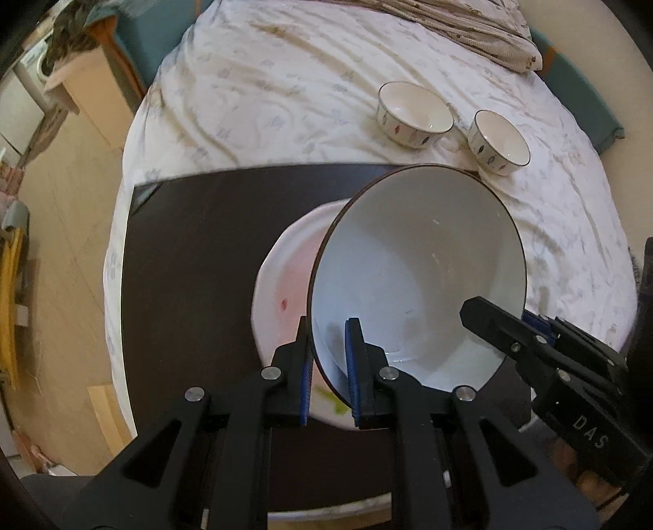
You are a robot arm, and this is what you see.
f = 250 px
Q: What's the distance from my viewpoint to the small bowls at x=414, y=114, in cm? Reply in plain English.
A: That's 34 cm.
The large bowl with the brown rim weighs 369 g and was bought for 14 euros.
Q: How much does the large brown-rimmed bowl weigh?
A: The large brown-rimmed bowl weighs 369 g.
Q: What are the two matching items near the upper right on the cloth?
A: Small patterned white bowls
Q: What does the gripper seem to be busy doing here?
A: Handling a large bowl
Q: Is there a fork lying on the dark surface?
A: No, there is no fork on the dark surface.
